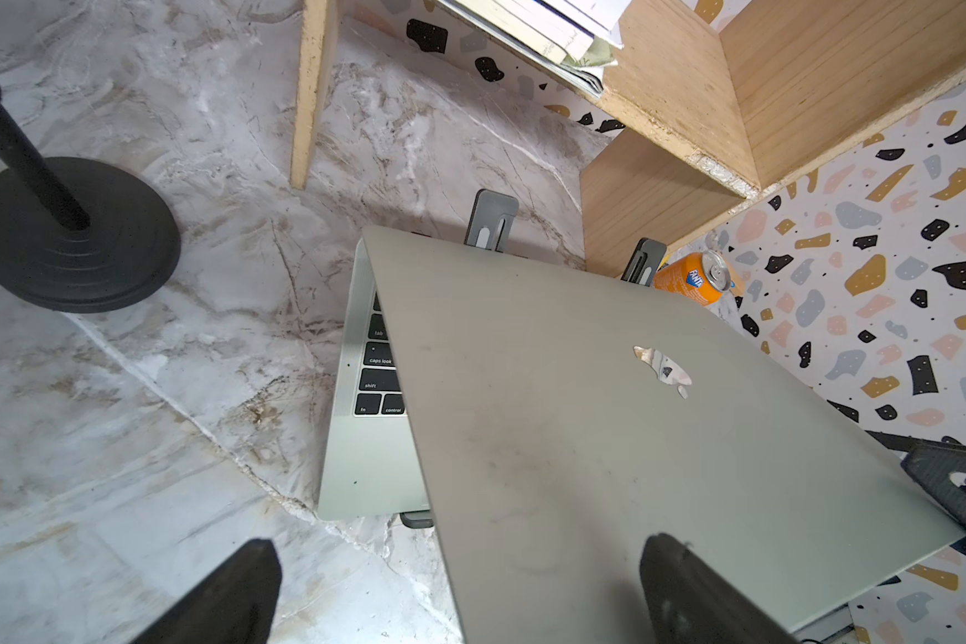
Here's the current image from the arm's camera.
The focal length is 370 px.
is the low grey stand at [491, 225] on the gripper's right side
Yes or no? yes
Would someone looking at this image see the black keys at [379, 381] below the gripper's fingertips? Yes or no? no
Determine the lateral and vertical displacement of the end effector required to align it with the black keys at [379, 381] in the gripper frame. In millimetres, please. 57 millimetres left / 48 millimetres down
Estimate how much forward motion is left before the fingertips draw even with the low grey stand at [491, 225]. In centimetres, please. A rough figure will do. about 19 centimetres
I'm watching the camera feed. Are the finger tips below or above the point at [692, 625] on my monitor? above
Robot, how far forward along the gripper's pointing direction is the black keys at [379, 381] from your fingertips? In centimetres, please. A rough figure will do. about 16 centimetres
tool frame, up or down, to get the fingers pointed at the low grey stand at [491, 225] up
